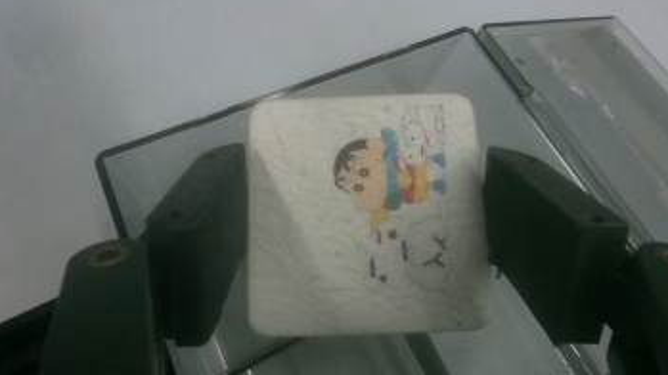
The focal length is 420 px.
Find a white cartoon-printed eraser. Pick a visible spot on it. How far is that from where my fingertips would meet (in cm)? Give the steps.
Where the fingertips would meet: at (359, 169), depth: about 11.2 cm
White cartoon-printed eraser: at (368, 245), depth: about 8.8 cm
Forward = object depth - fingertip depth = 8.8 - 11.2 = -2.4 cm
Right of the fingertips: about 0.0 cm
Down from the fingertips: about 1.5 cm
Straight-line distance = sqrt(forward^2 + right^2 + down^2) = sqrt((-2.4)^2 + 0.0^2 + 1.5^2) = 2.8 cm
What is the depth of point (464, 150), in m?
0.091
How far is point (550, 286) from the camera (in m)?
0.071
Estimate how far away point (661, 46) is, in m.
0.223
